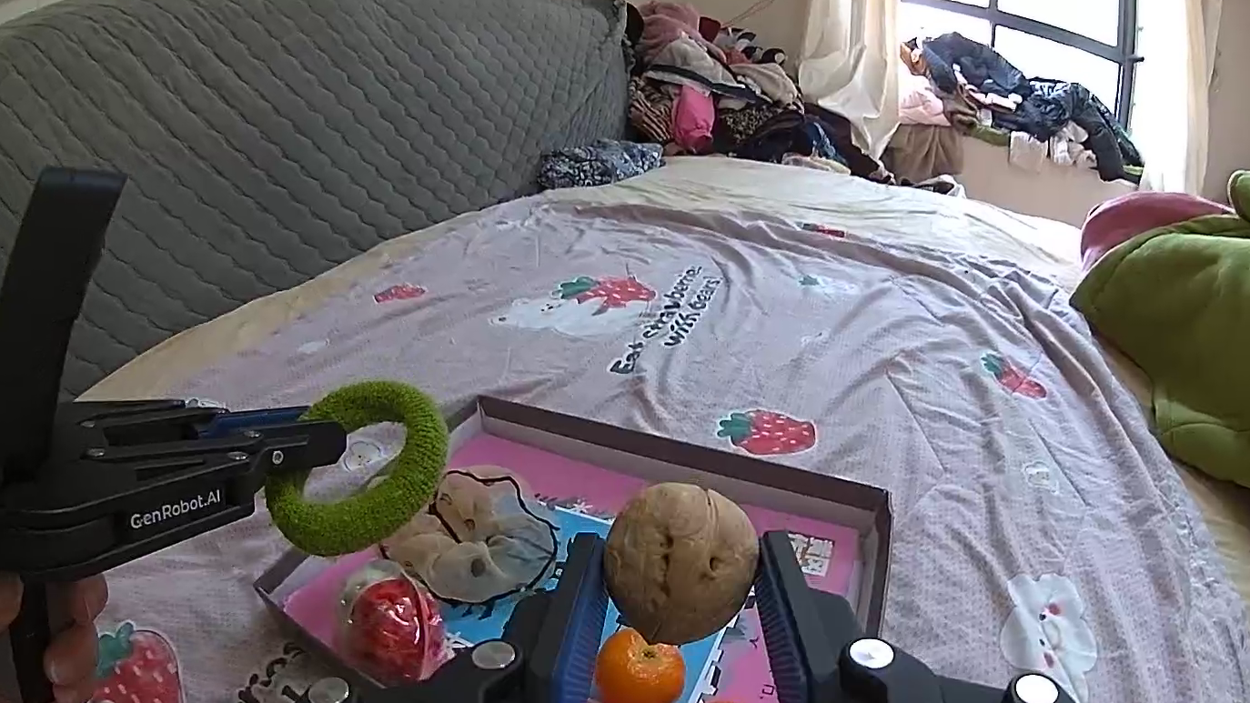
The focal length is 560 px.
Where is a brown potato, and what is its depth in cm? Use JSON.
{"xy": [681, 554], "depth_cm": 10.3}
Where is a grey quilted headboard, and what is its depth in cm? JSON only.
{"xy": [287, 118], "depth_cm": 64.3}
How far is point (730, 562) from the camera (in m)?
0.104
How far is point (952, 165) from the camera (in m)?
2.241
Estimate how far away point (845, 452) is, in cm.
40.1
